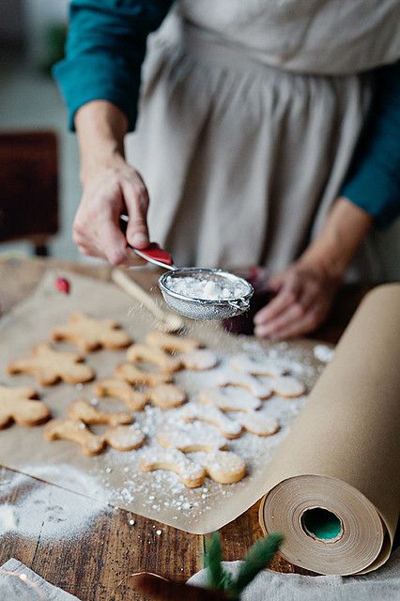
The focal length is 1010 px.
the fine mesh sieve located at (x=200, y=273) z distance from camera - 84.7 centimeters
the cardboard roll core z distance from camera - 78.5 centimeters
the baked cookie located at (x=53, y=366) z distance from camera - 99.3 centimeters
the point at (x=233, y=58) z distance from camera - 109.7 centimeters
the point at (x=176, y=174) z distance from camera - 113.1 centimeters
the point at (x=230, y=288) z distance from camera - 82.8 centimeters
